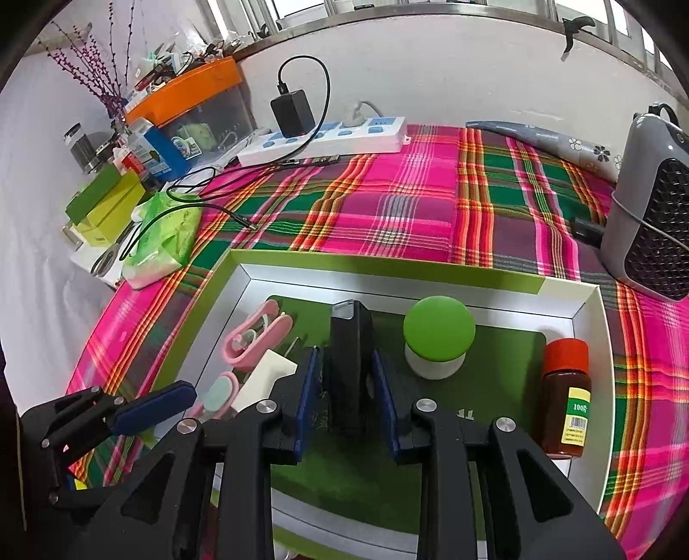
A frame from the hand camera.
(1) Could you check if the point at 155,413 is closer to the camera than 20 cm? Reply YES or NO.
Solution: YES
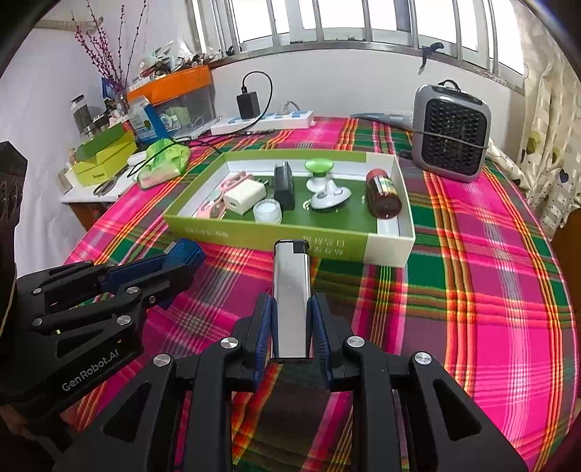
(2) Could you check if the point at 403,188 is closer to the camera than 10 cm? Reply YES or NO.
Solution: NO
